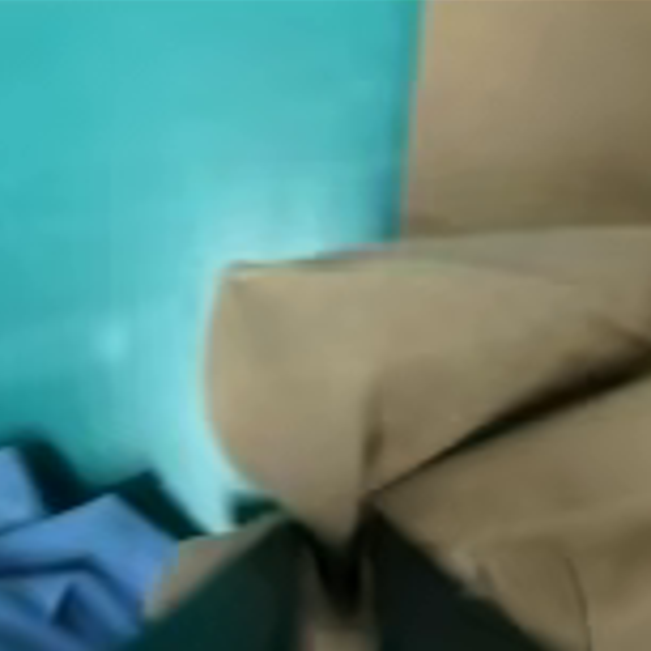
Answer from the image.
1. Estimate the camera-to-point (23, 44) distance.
298 mm
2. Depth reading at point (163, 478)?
291 mm
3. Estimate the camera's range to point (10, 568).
276 mm
